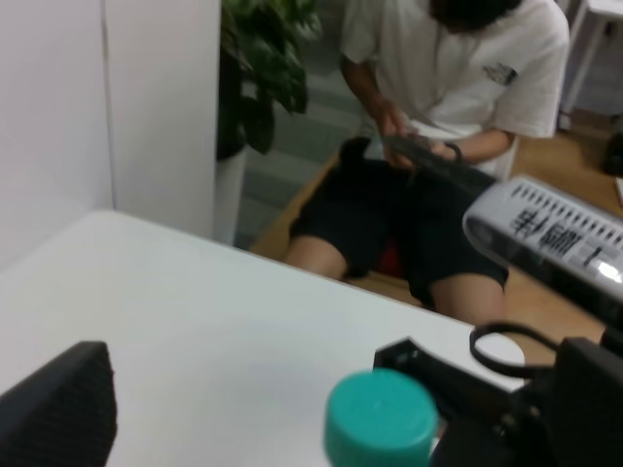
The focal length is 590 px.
the teal cap depth from viewpoint: 14.4cm
